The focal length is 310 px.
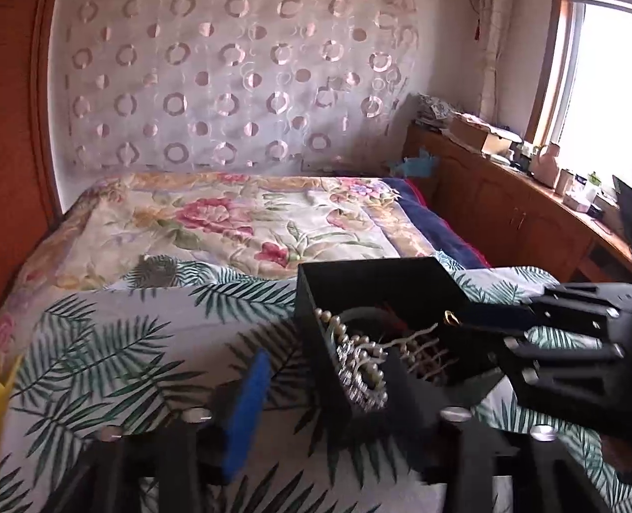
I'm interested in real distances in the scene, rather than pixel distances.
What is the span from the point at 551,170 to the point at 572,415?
1711 mm

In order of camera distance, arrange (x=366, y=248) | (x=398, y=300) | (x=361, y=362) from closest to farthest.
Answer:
1. (x=361, y=362)
2. (x=398, y=300)
3. (x=366, y=248)

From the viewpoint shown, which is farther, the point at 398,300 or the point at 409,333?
the point at 398,300

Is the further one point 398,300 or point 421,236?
point 421,236

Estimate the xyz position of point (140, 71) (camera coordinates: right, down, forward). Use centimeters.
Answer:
(-105.1, -113.1, 138.2)

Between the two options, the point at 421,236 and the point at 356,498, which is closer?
the point at 356,498

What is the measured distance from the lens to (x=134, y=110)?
1506 millimetres

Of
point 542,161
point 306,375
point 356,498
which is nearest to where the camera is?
point 356,498

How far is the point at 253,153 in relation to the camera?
1924mm

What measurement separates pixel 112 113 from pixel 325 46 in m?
1.38

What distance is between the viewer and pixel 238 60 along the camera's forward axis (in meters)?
1.55

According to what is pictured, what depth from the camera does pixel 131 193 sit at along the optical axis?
100.6 centimetres

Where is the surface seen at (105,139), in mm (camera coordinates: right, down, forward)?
(-1343, -770, 1530)

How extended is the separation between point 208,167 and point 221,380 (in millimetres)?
1920

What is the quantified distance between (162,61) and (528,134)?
2292mm

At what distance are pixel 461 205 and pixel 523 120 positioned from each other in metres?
0.79

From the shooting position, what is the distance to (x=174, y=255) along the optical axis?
2.537 feet

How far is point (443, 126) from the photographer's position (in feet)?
5.96

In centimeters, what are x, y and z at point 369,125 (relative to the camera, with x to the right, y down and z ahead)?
(36.0, -91.0, 197.9)

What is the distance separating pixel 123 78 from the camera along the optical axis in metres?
1.36

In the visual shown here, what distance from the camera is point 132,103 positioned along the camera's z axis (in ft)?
4.86

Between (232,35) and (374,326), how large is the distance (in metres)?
1.91

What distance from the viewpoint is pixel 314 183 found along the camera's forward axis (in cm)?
130.7
